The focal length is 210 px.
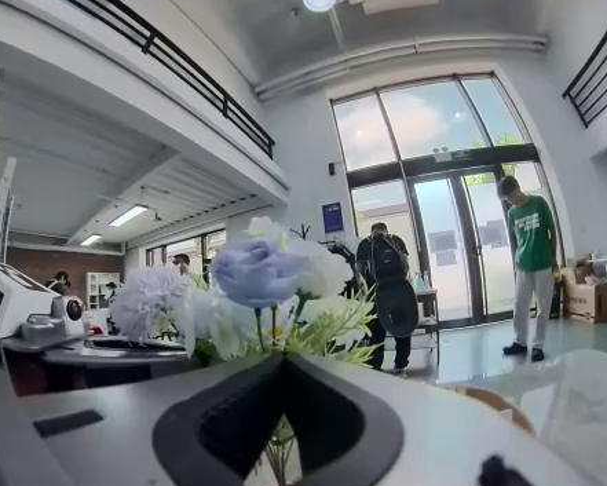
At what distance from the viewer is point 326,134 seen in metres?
3.612

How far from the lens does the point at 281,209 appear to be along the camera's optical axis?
3649mm

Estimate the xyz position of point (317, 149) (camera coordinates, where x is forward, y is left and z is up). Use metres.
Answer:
(3.614, -0.266, 1.702)

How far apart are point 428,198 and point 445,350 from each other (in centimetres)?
231.6

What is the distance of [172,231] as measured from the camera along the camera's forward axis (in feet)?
14.687

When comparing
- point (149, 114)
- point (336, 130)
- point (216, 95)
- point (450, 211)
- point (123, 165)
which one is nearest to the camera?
point (149, 114)

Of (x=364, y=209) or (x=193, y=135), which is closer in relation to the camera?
(x=193, y=135)

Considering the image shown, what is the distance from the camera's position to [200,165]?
256.3cm

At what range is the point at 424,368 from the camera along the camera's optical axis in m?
1.876

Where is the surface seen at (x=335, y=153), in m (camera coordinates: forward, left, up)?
(3.509, -0.570, 1.574)

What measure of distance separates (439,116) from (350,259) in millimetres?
3260

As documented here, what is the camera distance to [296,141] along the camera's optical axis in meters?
3.765

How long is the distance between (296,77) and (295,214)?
9.176ft

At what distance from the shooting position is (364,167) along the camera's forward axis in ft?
11.769

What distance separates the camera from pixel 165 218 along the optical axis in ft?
13.517

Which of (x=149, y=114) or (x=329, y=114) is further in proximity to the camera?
(x=329, y=114)

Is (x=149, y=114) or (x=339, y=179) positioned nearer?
(x=149, y=114)

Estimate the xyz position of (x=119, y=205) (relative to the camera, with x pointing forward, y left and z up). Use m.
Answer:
(2.978, 3.385, 0.728)

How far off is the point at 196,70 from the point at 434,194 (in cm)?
403.5

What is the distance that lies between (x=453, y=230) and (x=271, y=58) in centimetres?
502.4

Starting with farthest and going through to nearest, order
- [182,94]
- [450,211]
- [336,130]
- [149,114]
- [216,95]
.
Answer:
[336,130] → [450,211] → [216,95] → [182,94] → [149,114]

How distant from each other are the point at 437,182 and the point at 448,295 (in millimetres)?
1848

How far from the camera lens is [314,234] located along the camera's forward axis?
3380mm
